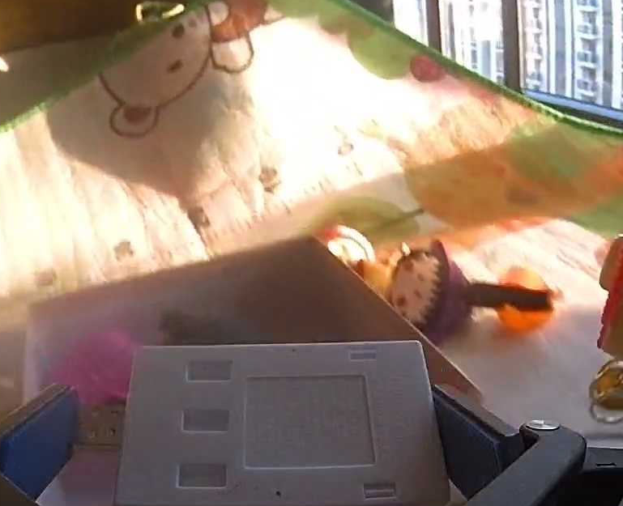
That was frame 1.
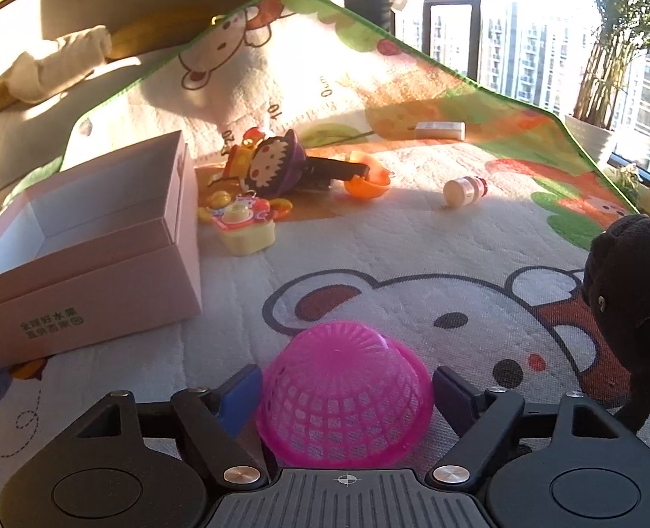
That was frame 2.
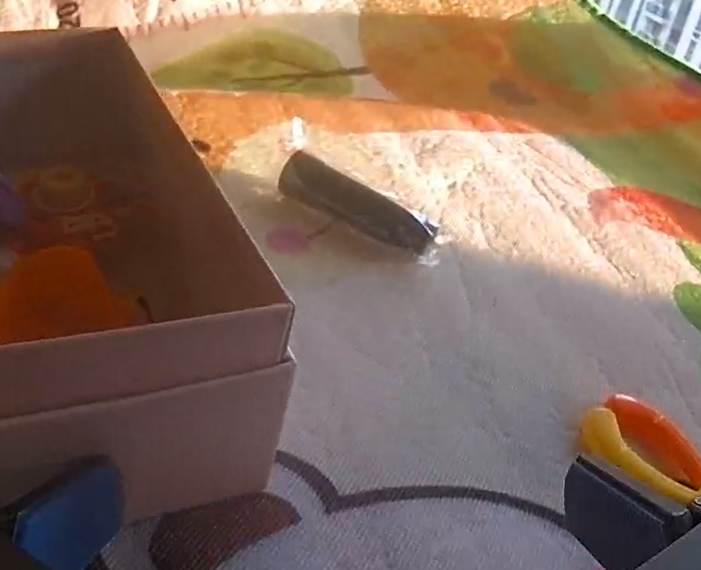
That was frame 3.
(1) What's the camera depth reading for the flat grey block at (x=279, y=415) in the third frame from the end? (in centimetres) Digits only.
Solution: 12.9
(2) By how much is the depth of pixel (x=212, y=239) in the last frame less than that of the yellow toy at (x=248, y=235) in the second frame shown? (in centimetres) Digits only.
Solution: 6.6
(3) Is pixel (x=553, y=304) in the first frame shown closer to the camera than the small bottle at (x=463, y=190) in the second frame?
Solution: nope
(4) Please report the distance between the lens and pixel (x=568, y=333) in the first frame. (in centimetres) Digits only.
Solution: 40.8
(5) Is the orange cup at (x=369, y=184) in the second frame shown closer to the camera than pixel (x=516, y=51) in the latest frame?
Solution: yep
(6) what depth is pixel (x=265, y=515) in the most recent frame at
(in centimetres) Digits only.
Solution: 18.3
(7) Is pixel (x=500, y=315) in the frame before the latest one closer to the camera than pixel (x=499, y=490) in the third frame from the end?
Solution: nope
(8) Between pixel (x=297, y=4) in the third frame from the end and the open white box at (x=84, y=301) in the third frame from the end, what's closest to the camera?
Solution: open white box at (x=84, y=301) in the third frame from the end
